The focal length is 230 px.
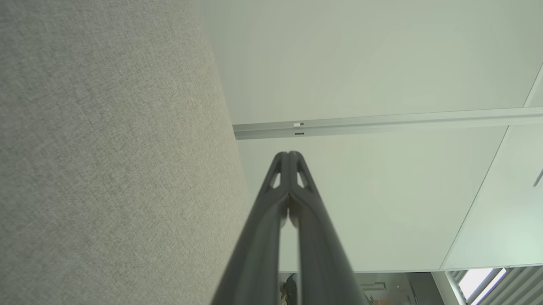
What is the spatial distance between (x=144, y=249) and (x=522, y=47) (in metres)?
0.94

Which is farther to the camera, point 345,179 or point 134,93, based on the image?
point 345,179

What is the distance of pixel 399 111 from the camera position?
681 millimetres

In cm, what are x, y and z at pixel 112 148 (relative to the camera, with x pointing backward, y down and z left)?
(-16.9, -0.3, 11.5)

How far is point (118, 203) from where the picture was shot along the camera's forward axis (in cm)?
17.3

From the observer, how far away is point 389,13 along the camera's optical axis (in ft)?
1.77

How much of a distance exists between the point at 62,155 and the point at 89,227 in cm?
5.0

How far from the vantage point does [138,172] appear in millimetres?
193

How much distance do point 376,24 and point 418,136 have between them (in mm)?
386

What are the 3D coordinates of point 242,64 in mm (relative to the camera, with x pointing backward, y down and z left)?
(-667, -257, 83)

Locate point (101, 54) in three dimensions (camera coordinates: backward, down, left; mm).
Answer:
(-162, -70, 121)

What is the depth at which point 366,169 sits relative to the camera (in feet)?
2.72

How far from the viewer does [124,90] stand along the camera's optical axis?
182 millimetres

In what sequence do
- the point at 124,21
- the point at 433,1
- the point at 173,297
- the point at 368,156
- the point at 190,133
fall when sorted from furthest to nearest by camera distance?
the point at 368,156 > the point at 433,1 > the point at 190,133 > the point at 173,297 > the point at 124,21

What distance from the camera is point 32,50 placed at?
0.389 ft

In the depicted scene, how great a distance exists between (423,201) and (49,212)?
1.05 m

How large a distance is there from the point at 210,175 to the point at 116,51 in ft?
0.63

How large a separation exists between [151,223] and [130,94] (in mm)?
112

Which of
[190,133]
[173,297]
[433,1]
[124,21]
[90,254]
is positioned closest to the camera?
[90,254]

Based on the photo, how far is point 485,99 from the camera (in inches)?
24.55

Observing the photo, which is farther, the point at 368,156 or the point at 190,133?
the point at 368,156

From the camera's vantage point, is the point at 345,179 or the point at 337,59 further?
the point at 345,179

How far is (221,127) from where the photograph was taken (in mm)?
389
